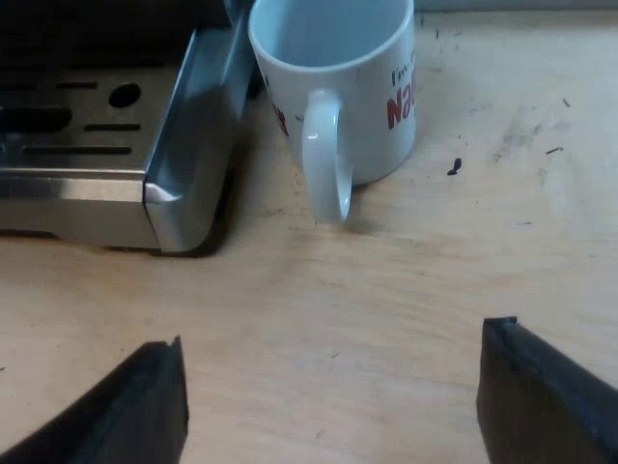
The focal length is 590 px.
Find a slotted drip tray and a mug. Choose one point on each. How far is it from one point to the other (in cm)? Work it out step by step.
Slotted drip tray: at (87, 184), depth ≈ 31.1 cm
Mug: at (333, 87), depth ≈ 28.1 cm
Gap across the image ≈ 13.5 cm
Depth gap = 31.1 - 28.1 = 3.0 cm
Total distance = sqrt(gap across the image^2 + depth gap^2) = sqrt(13.5^2 + 3.0^2) = 13.8 cm
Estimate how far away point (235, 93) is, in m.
0.353
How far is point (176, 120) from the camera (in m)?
0.327
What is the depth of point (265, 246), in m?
0.340
